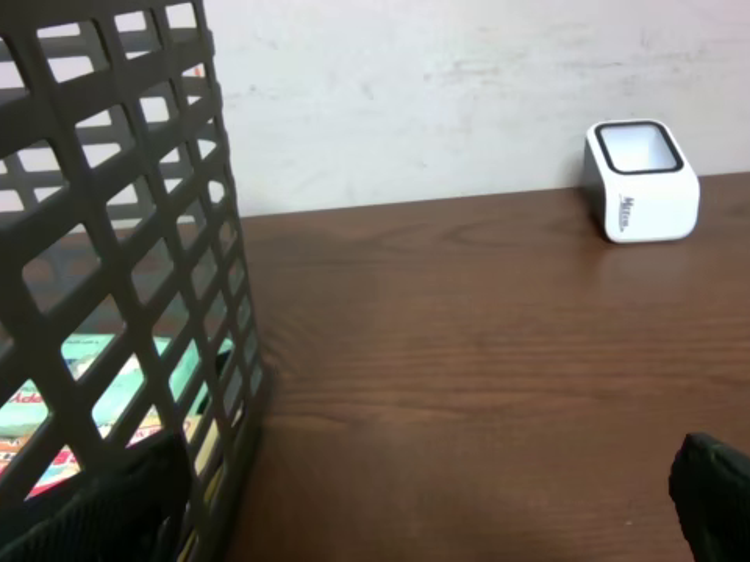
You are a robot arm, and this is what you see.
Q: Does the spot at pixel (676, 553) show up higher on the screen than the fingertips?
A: No.
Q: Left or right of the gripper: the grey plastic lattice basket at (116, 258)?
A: Left.
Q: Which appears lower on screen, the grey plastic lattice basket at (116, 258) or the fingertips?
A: The fingertips.
